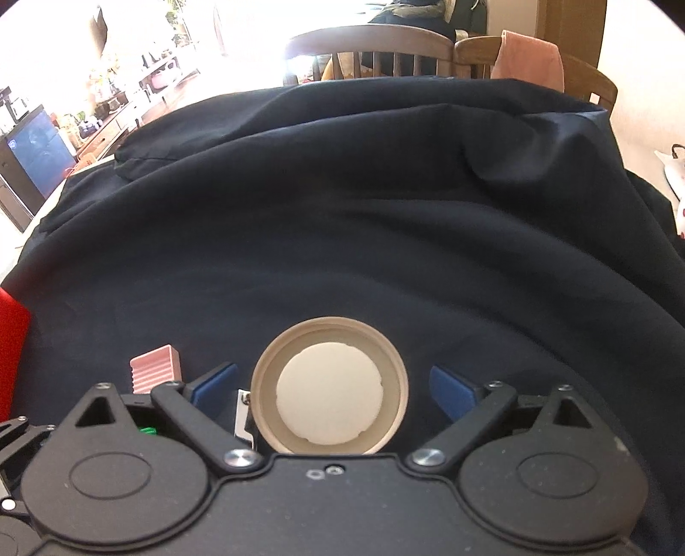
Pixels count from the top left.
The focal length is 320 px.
I'm trying to tell which is farther from the camera, the point at column 262, row 194 or the point at column 492, row 410. The point at column 262, row 194.
i need the depth for the point at column 472, row 431 Around 2.6 in.
From this vantage point, how far off is the point at column 335, row 183? Around 8.7 in.
What is the distance between the camera and the point at column 304, row 301? Around 7.7 in.
